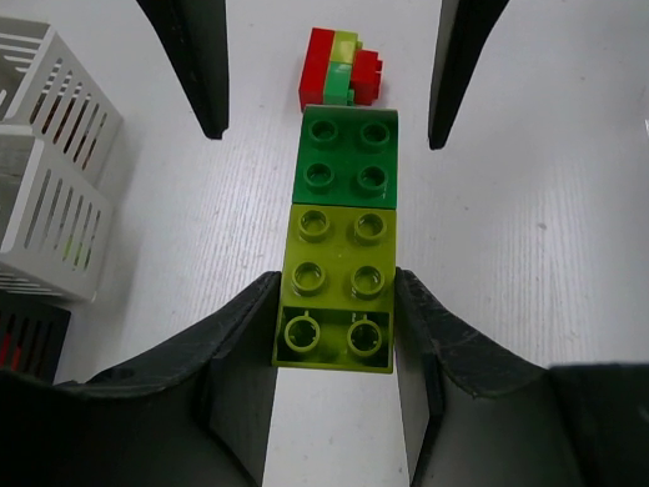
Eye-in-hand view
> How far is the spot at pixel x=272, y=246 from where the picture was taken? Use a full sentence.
The distance from the camera to the spot at pixel x=272, y=246 is 37.4 cm.
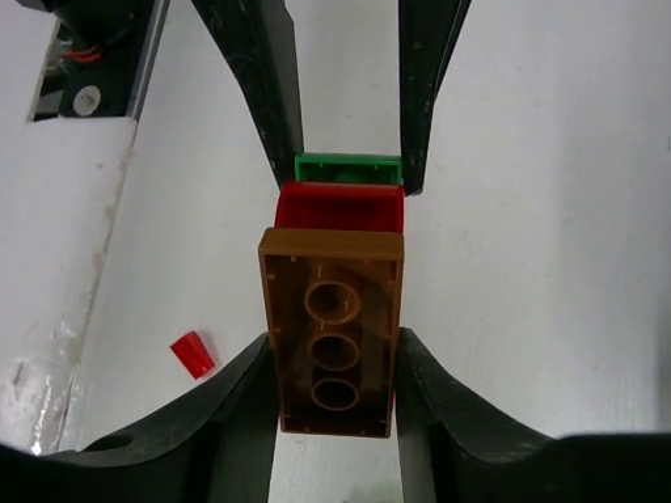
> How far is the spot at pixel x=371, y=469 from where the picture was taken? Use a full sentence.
The distance from the camera to the spot at pixel x=371, y=469 is 33.4 cm.
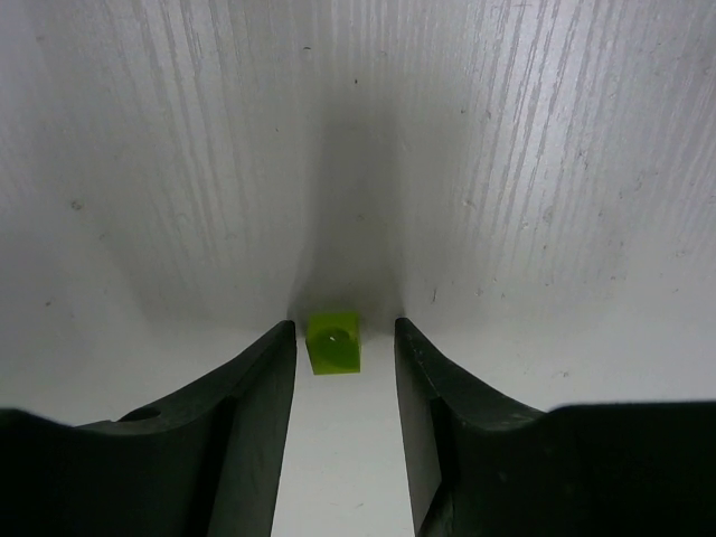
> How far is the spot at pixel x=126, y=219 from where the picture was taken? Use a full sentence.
The distance from the camera to the spot at pixel x=126, y=219 is 13.2 cm.
